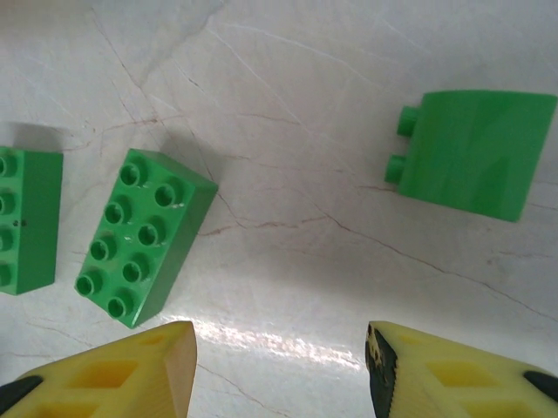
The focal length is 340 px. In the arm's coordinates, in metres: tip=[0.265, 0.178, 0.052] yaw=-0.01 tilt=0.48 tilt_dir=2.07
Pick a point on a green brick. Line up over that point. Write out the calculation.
Green brick: pixel (30, 173)
Spot straight below the gripper: (306, 296)
Offset right in the image ≈ -0.115 m
Offset up in the image ≈ 0.050 m
Image right, in the arm's axes = (cos(yaw), sin(yaw)) = (cos(-0.01), sin(-0.01)) = (1.000, -0.010)
Image up, in the arm's axes = (-sin(yaw), cos(yaw)) = (0.010, 1.000)
Move = offset right · image right + offset up · image up = -0.115 · (1.000, -0.010) + 0.050 · (0.010, 1.000) = (-0.115, 0.051) m
New position = tip + move = (0.265, 0.178) + (-0.115, 0.051) = (0.150, 0.229) m
Length of the move = √((-0.115)² + 0.051²) = 0.126 m
Lined up to begin with (within 0.02 m)? 0.126 ≥ 0.02, so no
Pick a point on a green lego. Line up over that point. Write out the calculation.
Green lego: pixel (477, 139)
Spot straight below the gripper: (306, 296)
Offset right in the image ≈ 0.050 m
Offset up in the image ≈ 0.054 m
Image right, in the arm's axes = (cos(yaw), sin(yaw)) = (cos(-0.01), sin(-0.01)) = (1.000, -0.010)
Image up, in the arm's axes = (-sin(yaw), cos(yaw)) = (0.010, 1.000)
Move = offset right · image right + offset up · image up = 0.050 · (1.000, -0.010) + 0.054 · (0.010, 1.000) = (0.051, 0.053) m
New position = tip + move = (0.265, 0.178) + (0.051, 0.053) = (0.316, 0.231) m
Length of the move = √(0.051² + 0.053²) = 0.074 m
Lined up to begin with (within 0.02 m)? 0.074 ≥ 0.02, so no
